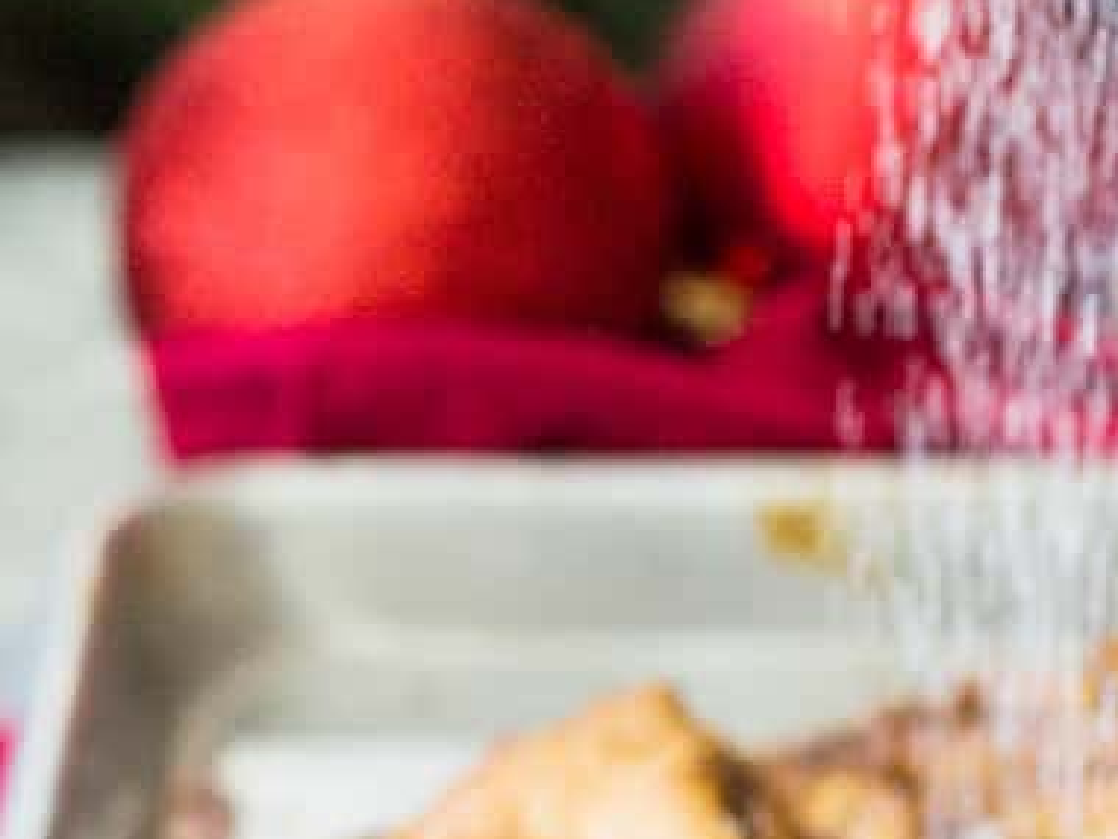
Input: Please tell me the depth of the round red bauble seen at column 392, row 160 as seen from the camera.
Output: around 86.4 cm
